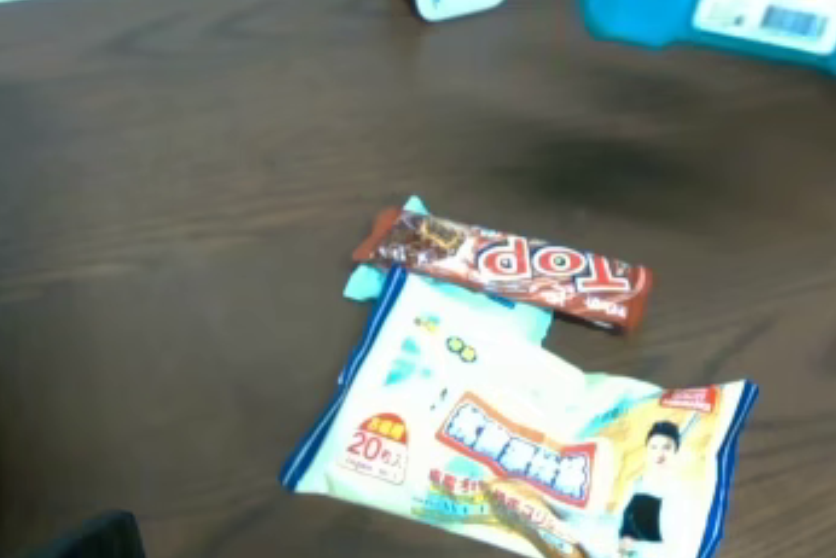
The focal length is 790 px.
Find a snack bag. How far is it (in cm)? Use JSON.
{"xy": [564, 462], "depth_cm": 39.9}
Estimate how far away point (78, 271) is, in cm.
49.7
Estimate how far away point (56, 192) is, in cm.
53.8
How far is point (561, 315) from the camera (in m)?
0.476
